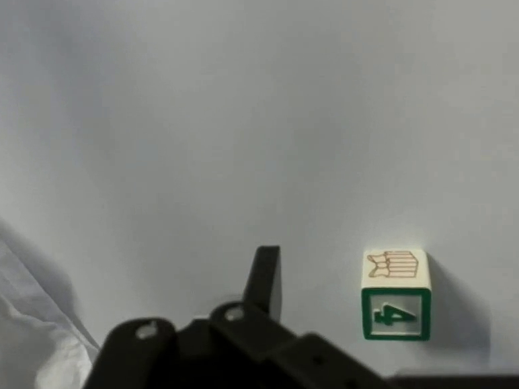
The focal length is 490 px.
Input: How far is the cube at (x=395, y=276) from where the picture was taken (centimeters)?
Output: 21.0 cm
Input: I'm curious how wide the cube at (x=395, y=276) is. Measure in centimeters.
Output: 2.8 cm
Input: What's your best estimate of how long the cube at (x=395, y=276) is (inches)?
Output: 1.6 in
